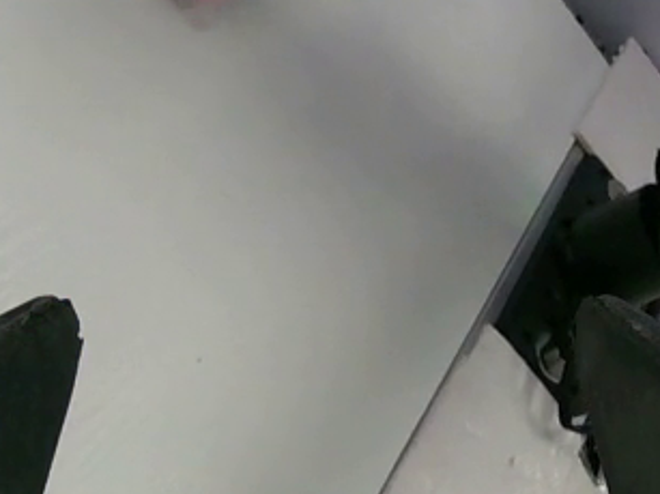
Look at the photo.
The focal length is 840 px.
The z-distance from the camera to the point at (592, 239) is 18.8 in.
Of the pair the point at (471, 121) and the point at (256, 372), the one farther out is the point at (471, 121).
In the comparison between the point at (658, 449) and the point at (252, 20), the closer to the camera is the point at (658, 449).
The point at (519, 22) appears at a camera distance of 23.6 in.
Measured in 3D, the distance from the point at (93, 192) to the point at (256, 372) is 3.7 in.
